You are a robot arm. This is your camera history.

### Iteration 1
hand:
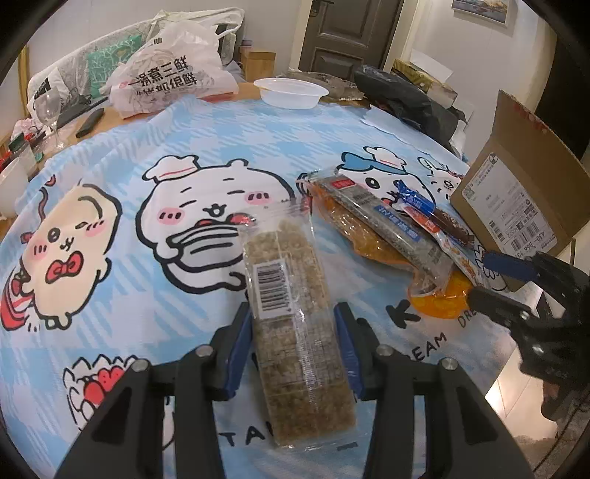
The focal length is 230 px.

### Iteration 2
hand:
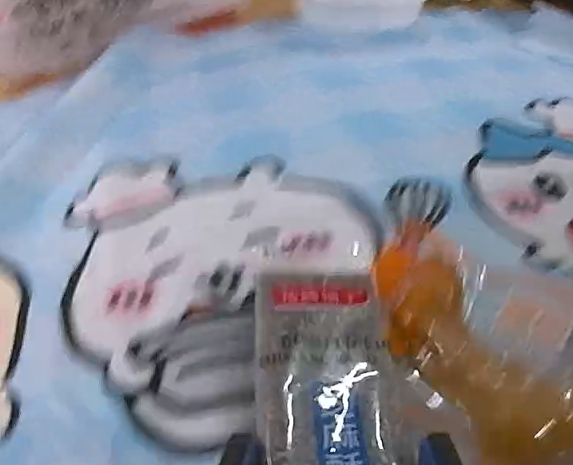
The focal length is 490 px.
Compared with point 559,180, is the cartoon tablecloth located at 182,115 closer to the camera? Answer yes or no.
no
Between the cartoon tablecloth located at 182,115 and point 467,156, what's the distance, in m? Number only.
0.174
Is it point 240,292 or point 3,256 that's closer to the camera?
point 240,292
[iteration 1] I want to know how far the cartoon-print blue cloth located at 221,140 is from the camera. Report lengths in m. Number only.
0.246
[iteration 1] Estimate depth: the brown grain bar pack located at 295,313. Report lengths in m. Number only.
0.107
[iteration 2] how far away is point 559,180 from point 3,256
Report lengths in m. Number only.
0.293
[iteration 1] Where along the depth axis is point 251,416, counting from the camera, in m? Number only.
0.093
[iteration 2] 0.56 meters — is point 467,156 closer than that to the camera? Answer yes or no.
yes
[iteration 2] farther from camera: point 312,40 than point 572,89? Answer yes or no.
yes
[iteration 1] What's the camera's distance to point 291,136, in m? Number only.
0.275
